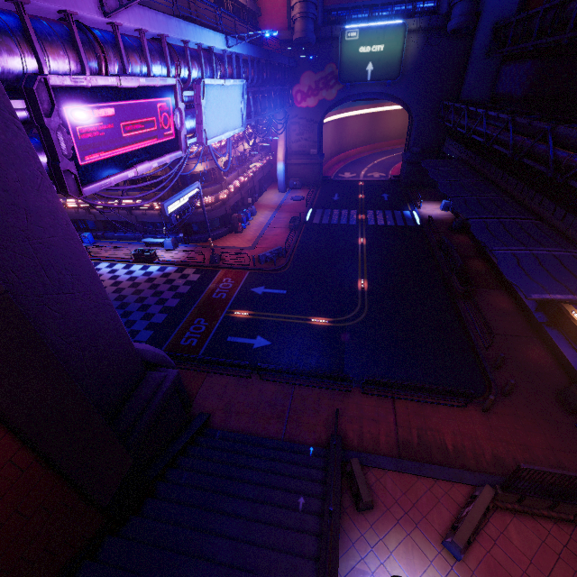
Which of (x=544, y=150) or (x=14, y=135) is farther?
(x=544, y=150)

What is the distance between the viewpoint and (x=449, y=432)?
12.9 m

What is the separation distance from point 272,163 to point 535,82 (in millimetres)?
32683

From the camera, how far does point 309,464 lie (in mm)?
11625

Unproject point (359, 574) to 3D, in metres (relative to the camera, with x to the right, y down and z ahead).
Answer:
(2.28, 9.22, 9.30)

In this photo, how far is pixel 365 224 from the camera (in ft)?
107

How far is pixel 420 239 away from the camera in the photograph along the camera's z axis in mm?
28969

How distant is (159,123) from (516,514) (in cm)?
2029

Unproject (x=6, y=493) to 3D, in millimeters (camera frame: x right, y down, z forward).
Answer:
(-5470, 3982, 5602)

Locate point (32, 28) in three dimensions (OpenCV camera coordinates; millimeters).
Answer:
(-6752, -6871, 7621)

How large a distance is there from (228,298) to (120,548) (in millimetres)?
15860

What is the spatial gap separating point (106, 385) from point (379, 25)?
44.5 metres

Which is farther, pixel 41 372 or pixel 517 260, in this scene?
pixel 517 260

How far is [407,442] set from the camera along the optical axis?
41.5 ft

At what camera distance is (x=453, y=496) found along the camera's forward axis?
10.9 m

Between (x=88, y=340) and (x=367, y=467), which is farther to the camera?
(x=367, y=467)

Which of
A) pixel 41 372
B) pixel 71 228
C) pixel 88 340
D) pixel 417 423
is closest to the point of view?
pixel 41 372

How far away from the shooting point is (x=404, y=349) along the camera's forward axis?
17.3m

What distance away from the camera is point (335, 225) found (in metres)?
32.8

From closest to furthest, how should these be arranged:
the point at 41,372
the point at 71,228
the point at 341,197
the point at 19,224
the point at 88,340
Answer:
1. the point at 41,372
2. the point at 19,224
3. the point at 71,228
4. the point at 88,340
5. the point at 341,197

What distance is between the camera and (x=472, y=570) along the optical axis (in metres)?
9.25

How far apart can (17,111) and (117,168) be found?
279 cm

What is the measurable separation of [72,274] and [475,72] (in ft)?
148
